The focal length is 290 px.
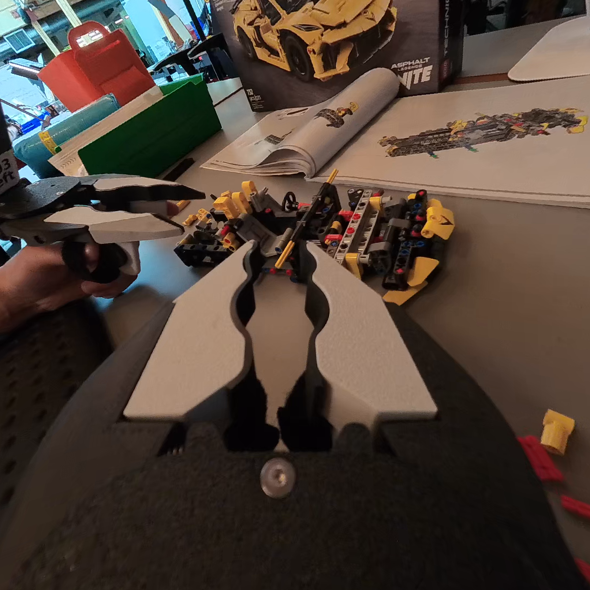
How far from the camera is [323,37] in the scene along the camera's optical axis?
394 millimetres

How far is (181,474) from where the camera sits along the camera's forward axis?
0.169 ft

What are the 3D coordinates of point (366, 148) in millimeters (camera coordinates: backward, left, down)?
(-329, -81, -170)

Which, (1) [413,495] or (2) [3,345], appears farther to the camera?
(2) [3,345]

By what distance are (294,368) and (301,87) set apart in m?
0.490

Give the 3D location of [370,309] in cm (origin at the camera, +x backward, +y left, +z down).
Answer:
(-9.3, -2.3, 0.4)

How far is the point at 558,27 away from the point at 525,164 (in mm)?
310

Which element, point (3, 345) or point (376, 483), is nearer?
point (376, 483)

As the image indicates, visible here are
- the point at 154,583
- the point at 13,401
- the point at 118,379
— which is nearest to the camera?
the point at 154,583

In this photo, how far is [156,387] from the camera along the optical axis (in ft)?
0.228

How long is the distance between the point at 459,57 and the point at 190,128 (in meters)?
0.461

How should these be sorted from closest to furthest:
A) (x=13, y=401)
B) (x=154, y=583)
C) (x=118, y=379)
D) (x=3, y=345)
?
(x=154, y=583), (x=118, y=379), (x=13, y=401), (x=3, y=345)

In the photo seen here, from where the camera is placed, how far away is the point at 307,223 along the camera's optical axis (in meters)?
0.219

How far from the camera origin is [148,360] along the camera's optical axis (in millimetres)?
75

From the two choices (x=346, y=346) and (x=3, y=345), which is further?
(x=3, y=345)

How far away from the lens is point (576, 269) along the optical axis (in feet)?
0.561

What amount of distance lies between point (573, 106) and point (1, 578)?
414mm

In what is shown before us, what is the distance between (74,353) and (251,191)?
204 millimetres

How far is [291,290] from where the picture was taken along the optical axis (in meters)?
0.236

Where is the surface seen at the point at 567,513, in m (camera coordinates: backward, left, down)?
(-0.118, -0.099, 0.079)

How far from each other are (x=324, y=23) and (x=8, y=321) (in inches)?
20.57

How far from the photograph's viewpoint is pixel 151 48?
4.415 m

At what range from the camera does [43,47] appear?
450.7cm
